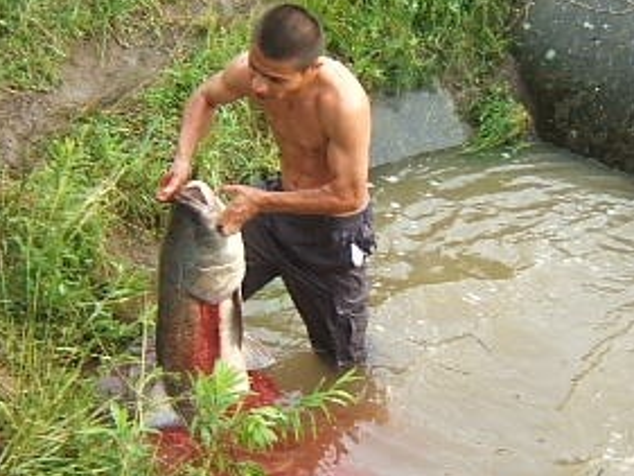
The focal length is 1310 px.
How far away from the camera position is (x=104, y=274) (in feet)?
15.9

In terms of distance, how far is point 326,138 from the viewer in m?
4.41

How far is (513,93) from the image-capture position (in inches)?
263

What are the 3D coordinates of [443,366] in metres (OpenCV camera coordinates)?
(0.48, 0.49, 5.02)

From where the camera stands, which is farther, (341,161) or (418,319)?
(418,319)

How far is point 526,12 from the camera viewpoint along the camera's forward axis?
264 inches

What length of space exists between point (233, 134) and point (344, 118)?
5.15 feet

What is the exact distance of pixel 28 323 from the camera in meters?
4.47

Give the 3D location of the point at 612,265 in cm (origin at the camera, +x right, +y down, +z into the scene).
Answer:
(127, 12, 568)

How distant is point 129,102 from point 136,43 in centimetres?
40

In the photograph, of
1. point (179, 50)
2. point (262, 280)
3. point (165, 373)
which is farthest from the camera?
point (179, 50)

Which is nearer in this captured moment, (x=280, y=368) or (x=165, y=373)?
(x=165, y=373)

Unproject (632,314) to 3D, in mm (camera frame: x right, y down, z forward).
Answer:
(1275, 309, 5349)

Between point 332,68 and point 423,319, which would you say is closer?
point 332,68

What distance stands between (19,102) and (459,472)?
95.5 inches

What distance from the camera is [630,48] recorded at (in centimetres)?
636

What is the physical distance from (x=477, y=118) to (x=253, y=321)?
6.38 ft

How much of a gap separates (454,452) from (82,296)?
1.42m

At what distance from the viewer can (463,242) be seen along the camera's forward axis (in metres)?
5.78

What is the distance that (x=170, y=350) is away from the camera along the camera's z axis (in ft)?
13.3

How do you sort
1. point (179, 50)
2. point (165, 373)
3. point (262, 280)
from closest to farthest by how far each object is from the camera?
point (165, 373) → point (262, 280) → point (179, 50)

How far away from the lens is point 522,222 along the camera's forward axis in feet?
19.5

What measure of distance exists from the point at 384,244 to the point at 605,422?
55.3 inches
